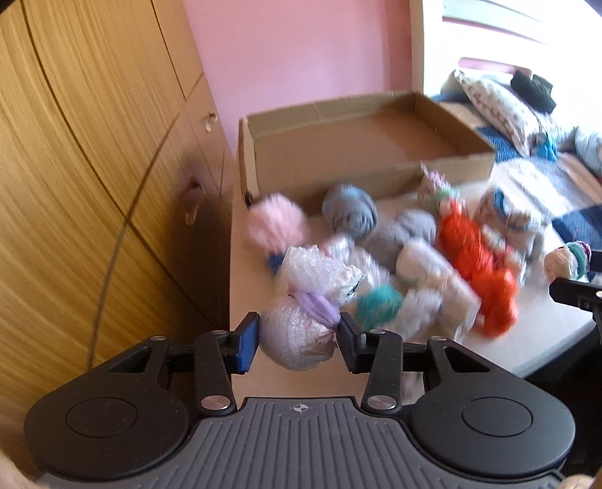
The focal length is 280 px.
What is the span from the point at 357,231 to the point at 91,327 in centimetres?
22.9

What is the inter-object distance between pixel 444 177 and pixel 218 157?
0.516 m

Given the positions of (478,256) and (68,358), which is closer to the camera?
(68,358)

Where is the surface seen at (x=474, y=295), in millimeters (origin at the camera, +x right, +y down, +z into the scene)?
(146, 31, 202)

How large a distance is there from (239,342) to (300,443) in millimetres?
59

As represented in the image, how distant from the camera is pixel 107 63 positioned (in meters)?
0.186

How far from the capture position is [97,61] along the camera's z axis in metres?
0.168

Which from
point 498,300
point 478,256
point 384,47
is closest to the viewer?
point 498,300

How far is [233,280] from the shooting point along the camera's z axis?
0.906 feet

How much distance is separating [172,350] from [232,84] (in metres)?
0.846

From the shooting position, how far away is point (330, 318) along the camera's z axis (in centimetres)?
13.0

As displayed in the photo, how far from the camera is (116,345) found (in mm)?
177

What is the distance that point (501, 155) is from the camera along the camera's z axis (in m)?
0.542

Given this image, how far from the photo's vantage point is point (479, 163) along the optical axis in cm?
28.9

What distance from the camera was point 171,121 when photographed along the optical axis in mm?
358

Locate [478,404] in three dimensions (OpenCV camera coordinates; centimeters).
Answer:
(4.4, 3.6, 5.3)

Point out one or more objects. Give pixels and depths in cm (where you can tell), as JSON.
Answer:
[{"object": "purple band", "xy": [317, 308]}, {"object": "wooden wardrobe", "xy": [94, 151], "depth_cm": 18.1}, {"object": "open cardboard box", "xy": [361, 147], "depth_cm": 38.3}]

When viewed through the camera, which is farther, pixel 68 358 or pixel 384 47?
pixel 384 47
